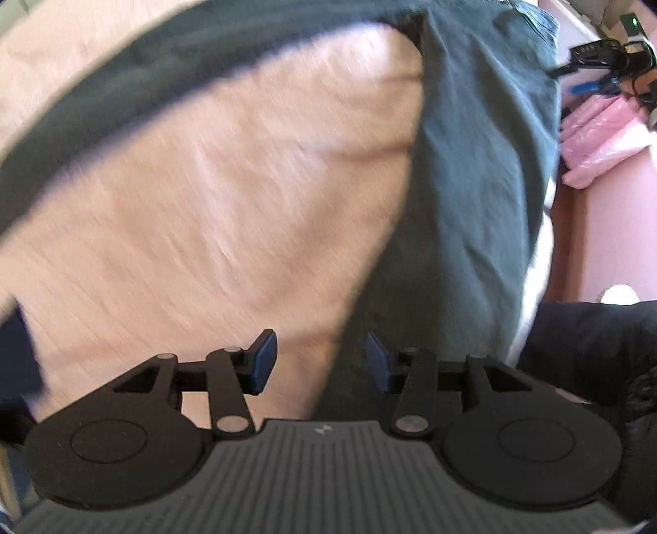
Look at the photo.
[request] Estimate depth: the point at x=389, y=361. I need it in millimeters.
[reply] Looks like 101mm.
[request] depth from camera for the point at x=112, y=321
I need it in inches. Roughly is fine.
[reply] Depth: 8in.
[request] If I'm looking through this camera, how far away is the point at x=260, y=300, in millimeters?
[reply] 223mm from the camera.
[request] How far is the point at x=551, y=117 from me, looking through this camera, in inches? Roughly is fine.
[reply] Depth: 11in.
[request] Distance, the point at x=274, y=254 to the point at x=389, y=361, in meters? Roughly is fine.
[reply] Around 0.16m.
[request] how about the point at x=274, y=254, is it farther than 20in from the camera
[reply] no
